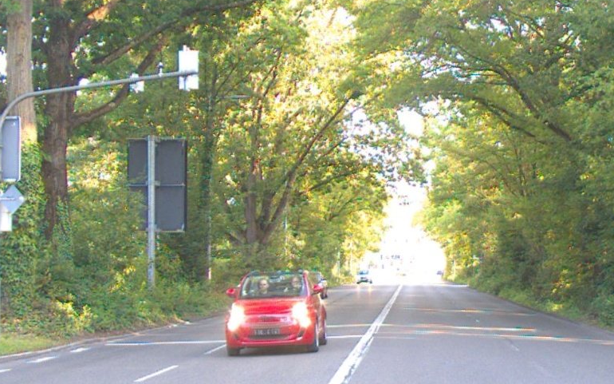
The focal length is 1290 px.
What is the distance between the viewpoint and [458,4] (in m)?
41.2

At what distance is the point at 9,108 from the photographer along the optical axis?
1193 inches

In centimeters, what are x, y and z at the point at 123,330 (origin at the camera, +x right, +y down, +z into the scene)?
(-470, 341, 3389)

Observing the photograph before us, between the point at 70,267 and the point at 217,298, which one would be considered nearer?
the point at 70,267

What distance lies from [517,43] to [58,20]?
1769 cm

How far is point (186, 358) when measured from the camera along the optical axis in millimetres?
24078

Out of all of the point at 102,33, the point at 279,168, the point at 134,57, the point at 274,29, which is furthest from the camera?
the point at 279,168

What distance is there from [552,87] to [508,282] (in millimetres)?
29326

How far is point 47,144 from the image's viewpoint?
1360 inches

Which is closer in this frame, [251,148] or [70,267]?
[70,267]

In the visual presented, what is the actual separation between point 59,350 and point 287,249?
4965 centimetres

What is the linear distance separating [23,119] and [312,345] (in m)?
8.90

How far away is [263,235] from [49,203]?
37.0 m

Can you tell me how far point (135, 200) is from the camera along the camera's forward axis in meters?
39.1

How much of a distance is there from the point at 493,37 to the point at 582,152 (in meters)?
11.3

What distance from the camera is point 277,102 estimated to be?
2645 inches

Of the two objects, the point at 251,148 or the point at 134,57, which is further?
the point at 251,148

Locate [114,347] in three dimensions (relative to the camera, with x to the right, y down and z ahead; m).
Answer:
(-4.18, 3.25, 28.56)

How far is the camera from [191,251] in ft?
164

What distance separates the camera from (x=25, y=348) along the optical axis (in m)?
26.5

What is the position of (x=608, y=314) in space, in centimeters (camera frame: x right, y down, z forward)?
(825, 317, 3463)

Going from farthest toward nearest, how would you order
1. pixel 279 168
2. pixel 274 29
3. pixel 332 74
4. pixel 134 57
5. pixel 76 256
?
pixel 279 168 > pixel 332 74 > pixel 274 29 > pixel 134 57 > pixel 76 256

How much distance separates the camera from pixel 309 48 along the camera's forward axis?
67.5 m
